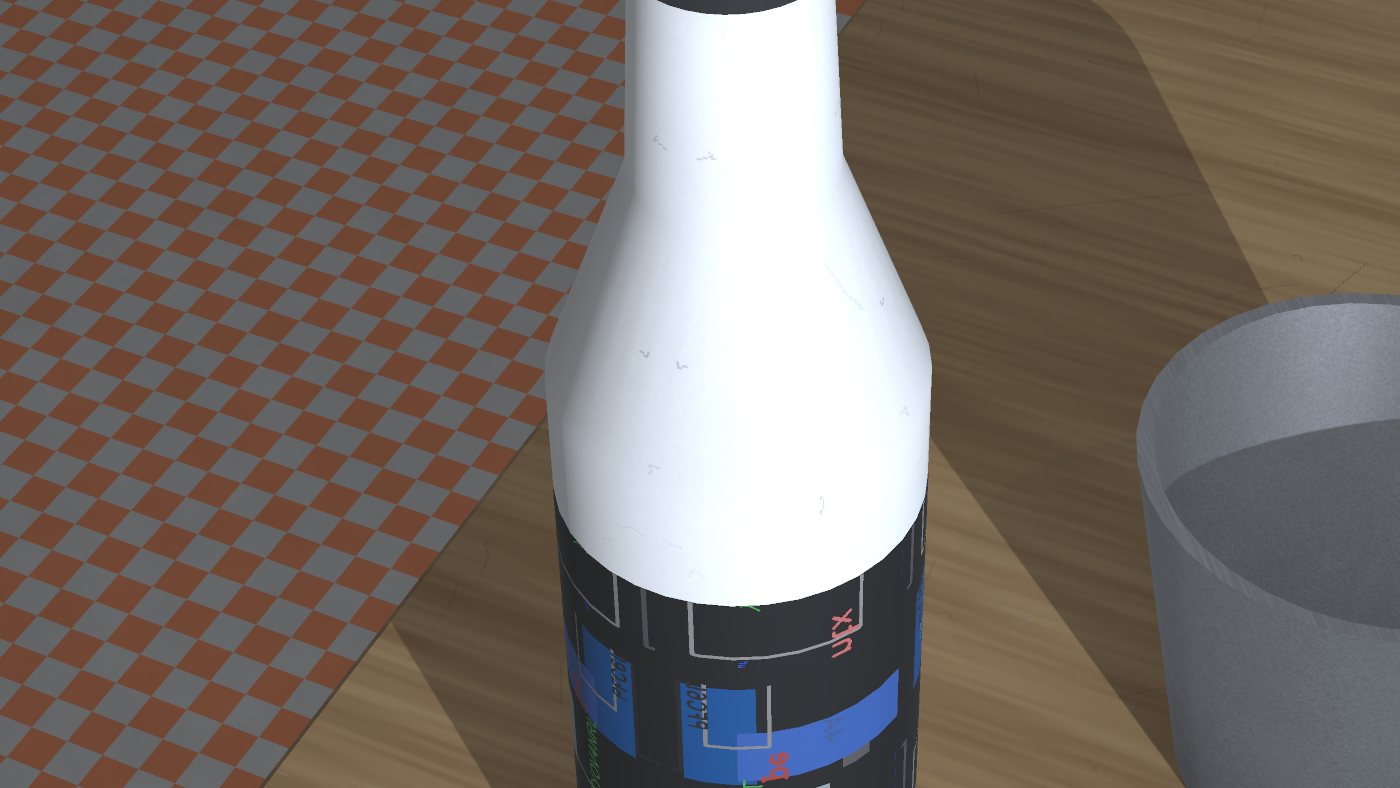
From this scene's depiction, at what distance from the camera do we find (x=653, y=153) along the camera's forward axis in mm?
412

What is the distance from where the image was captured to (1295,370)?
1.823ft

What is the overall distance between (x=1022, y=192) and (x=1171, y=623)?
0.196 metres

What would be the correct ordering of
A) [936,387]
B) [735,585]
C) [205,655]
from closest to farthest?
[735,585] < [936,387] < [205,655]

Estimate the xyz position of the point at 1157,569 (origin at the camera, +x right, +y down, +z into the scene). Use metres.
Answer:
(0.082, 0.032, 0.525)

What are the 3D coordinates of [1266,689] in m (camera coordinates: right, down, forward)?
(0.099, 0.052, 0.511)

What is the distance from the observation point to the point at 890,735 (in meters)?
0.485

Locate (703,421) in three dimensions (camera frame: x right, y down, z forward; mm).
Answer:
(1, 4, 427)

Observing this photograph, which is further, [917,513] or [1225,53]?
[1225,53]

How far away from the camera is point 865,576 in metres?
0.452

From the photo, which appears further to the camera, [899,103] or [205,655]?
[205,655]

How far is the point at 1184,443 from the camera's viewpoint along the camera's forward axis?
545 millimetres

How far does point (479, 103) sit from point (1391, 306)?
173.9 centimetres

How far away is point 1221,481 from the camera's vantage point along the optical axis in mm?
561

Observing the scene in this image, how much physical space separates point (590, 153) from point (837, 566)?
1.768 metres

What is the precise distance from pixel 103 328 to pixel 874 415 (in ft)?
5.549

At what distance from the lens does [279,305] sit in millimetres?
2079

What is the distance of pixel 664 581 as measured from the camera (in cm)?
44.7

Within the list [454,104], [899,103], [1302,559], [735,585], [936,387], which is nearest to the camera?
[735,585]

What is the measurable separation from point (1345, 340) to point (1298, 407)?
16mm

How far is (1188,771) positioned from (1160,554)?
0.200 ft

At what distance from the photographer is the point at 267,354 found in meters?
2.041

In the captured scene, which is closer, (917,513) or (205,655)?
(917,513)
